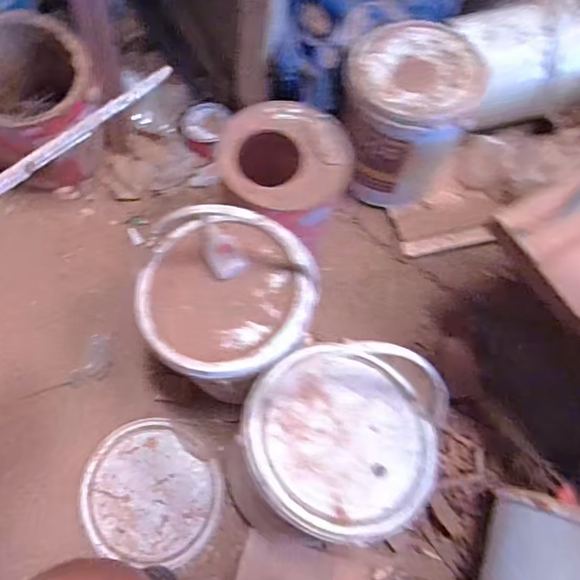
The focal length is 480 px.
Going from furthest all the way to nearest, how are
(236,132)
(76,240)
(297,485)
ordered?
(76,240) → (236,132) → (297,485)

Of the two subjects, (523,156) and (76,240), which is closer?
(76,240)

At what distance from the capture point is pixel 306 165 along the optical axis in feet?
1.816

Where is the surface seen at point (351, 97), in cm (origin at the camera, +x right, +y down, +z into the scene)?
(8.2, -26.7, 68.0)

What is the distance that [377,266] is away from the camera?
78.0cm

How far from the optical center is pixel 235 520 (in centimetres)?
60.5

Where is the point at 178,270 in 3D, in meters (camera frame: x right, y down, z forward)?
(-0.123, -0.022, 0.514)

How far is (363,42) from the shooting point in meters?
0.679

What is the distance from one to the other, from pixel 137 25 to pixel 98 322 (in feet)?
1.822

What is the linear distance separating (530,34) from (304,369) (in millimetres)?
633

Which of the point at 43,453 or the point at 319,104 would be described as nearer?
the point at 43,453

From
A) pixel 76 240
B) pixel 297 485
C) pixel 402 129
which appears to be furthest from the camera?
pixel 76 240

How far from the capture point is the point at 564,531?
49.2 cm

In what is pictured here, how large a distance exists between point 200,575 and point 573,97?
0.877 meters

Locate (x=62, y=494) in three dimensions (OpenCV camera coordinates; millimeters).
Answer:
(-300, 268, 608)

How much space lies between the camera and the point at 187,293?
0.504m

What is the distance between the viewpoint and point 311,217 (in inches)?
22.53

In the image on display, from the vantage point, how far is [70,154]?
0.771 metres

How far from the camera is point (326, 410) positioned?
0.458m

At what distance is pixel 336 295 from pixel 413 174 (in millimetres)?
214

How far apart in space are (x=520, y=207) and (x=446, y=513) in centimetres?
38.3

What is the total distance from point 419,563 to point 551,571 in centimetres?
17.4

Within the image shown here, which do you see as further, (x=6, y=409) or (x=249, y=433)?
(x=6, y=409)
